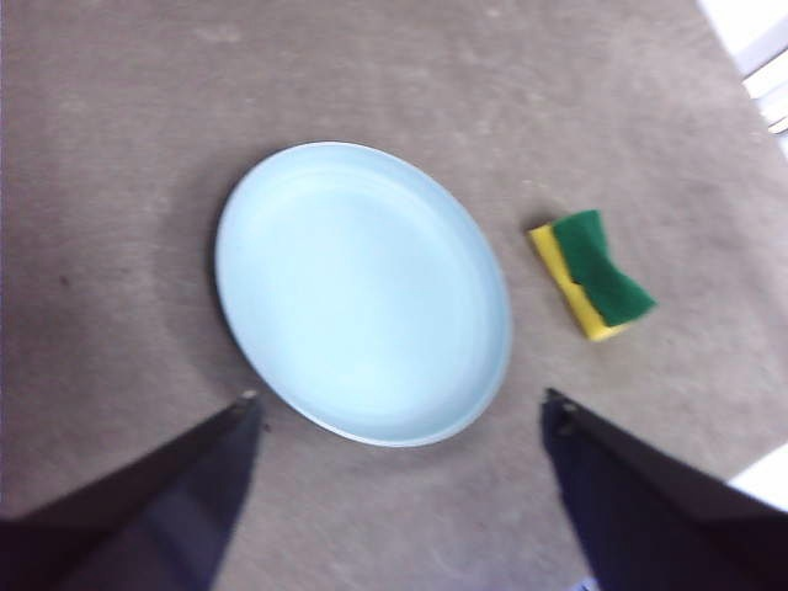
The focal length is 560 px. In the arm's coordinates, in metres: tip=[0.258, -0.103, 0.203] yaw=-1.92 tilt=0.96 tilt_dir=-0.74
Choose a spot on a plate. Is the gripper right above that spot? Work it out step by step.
Plate: at (363, 289)
Where the gripper would land: (215, 529)
Error right in the image: about 0.073 m
Error up in the image: about 0.151 m
Image right, in the arm's axes = (cos(yaw), sin(yaw)) = (cos(-1.92), sin(-1.92)) = (-0.342, -0.940)
Image up, in the arm's axes = (-sin(yaw), cos(yaw)) = (0.940, -0.342)
Move = error right * image right + error up * image up = 0.073 * (-0.342, -0.940) + 0.151 * (0.940, -0.342) = (0.117, -0.120) m
Goal = tip + move = (0.258, -0.103) + (0.117, -0.120) = (0.375, -0.223) m
Length of the move = sqrt(0.117^2 + (-0.120)^2) = 0.168 m
Lined up (within 0.02 m)? 0.168 >= 0.02, so no
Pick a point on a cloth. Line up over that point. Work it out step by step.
Cloth: at (594, 275)
Where the gripper would land: (215, 529)
Error right in the image: about 0.263 m
Error up in the image: about 0.201 m
Image right, in the arm's axes = (cos(yaw), sin(yaw)) = (cos(-1.92), sin(-1.92)) = (-0.342, -0.940)
Image up, in the arm's axes = (-sin(yaw), cos(yaw)) = (0.940, -0.342)
Move = error right * image right + error up * image up = 0.263 * (-0.342, -0.940) + 0.201 * (0.940, -0.342) = (0.099, -0.316) m
Goal = tip + move = (0.258, -0.103) + (0.099, -0.316) = (0.357, -0.419) m
Length of the move = sqrt(0.099^2 + (-0.316)^2) = 0.331 m
Lined up before the move (within 0.02 m)? 0.331 >= 0.02, so no
